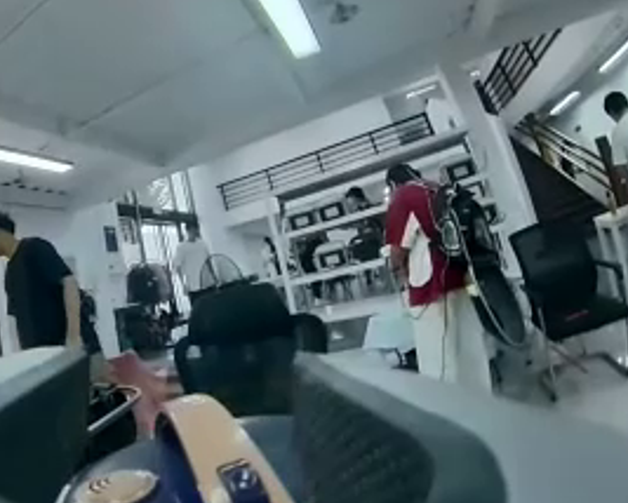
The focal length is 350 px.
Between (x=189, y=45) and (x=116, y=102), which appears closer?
(x=189, y=45)

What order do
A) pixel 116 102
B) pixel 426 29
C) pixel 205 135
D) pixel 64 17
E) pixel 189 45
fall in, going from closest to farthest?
pixel 64 17 < pixel 189 45 < pixel 116 102 < pixel 426 29 < pixel 205 135

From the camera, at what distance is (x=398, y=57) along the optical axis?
3.383 metres

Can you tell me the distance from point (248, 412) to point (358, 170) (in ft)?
8.703

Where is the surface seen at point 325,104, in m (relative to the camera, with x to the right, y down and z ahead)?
(0.179, -1.521, 3.611)

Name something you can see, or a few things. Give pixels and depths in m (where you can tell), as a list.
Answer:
- tan handle (196, 431): 0.216 m
- button (245, 490)

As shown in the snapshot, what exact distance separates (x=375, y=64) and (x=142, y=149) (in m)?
2.676

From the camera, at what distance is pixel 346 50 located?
2975 millimetres

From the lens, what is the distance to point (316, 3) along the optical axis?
2190 mm

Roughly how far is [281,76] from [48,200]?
3596 mm

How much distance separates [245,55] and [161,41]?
0.742 m

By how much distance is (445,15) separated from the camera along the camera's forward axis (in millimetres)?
2863

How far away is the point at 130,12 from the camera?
161.8 centimetres

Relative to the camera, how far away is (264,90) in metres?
3.189

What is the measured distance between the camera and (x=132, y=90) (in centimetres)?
241.2

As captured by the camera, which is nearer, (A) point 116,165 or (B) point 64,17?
(B) point 64,17

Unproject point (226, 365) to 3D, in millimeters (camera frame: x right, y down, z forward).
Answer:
(-261, 371, 1119)

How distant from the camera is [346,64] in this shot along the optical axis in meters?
3.241
